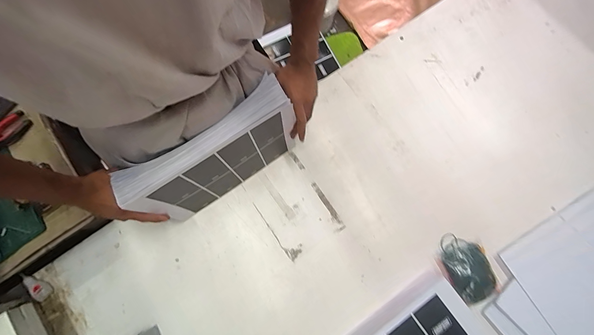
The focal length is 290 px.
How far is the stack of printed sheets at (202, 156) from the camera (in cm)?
58.3
